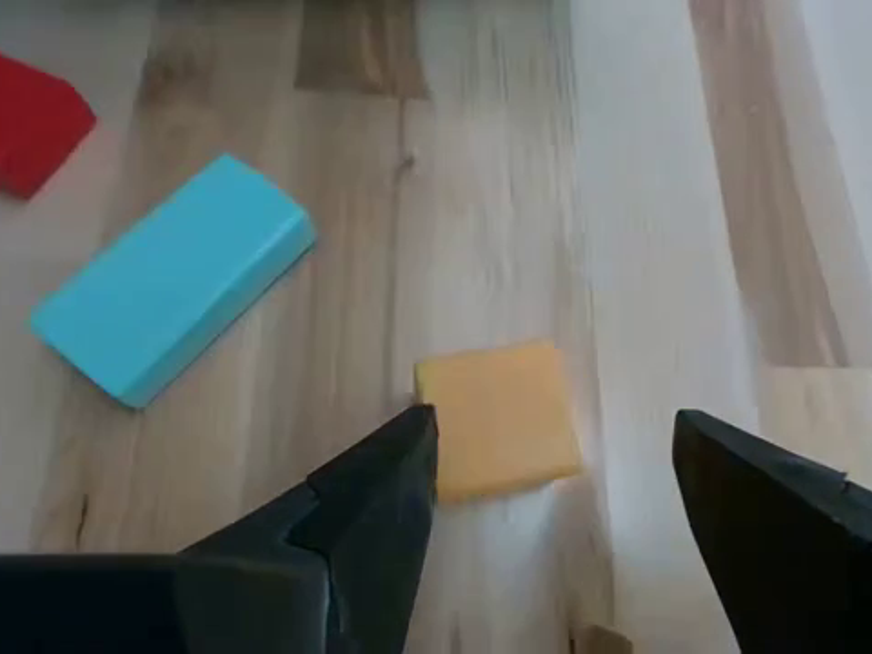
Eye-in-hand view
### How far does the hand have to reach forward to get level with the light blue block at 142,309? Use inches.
1.1 in forward.

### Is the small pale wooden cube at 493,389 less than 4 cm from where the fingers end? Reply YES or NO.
YES

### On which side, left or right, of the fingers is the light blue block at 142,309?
Left!

